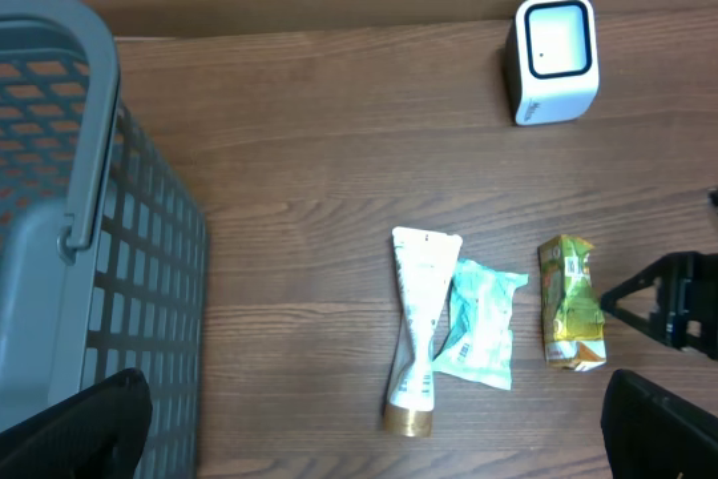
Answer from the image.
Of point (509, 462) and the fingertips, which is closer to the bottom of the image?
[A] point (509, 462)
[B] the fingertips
A
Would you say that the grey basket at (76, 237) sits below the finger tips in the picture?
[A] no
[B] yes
A
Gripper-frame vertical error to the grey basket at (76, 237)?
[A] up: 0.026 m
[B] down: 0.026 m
B
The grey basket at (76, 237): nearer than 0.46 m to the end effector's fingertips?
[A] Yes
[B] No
A
